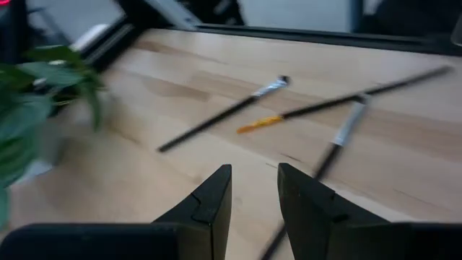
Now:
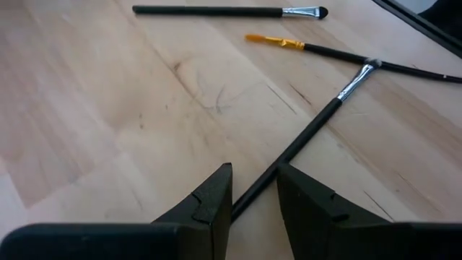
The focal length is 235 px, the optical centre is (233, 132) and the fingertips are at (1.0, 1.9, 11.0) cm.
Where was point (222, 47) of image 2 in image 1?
[224, 147]
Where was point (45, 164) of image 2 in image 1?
out of view
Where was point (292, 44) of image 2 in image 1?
[273, 119]
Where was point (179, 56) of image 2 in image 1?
[198, 169]
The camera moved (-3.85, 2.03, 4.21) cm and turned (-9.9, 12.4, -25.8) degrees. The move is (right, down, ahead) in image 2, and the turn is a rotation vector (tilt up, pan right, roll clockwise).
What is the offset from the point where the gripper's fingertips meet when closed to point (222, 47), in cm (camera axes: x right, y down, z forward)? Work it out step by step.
Match in image 1: (224, 147)
Lens distortion: small
Corrected for the turn = (224, 147) rotated by (9.9, -12.4, 25.8) degrees = (177, 90)
Disparity in x = 177 - 222 = -45 px
Pixels from centre = 177 - 233 = -56 px
Depth = (focal length * move right - pixels from centre * move ahead) / disparity = (235 * (-3.85) - (-56) * 4.21) / (-45) = (-904.75 - (-235.76)) / (-45) = -668.99 / (-45) = 14.9 cm
Right of the camera = (x - centre x) * depth / focal length = (222 - 233) * 14.9 / 235 = -0.7 cm
Down from the camera = (y - centre y) * depth / focal length = (47 - 132) * 14.9 / 235 = -5.4 cm
From the fingertips = (right, down, depth) - fingertips = (-0.7, -5.4, 14.9) - (1.0, 1.9, 11.0) = (-1.7, -7.3, 3.9) cm
Between the fingers? no
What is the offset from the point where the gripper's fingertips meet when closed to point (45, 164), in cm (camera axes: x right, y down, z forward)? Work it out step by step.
Match in image 1: out of view, so can't triangulate
Depth ~ 10.2 cm
Right of the camera = (x - centre x) * depth / focal length = (45 - 233) * 10.2 / 235 = -8.2 cm
Down from the camera = (y - centre y) * depth / focal length = (164 - 132) * 10.2 / 235 = 1.4 cm
From the fingertips = (right, down, depth) - fingertips = (-8.2, 1.4, 10.2) - (1.0, 1.9, 11.0) = (-9.2, -0.5, -0.8) cm
Between the fingers? no
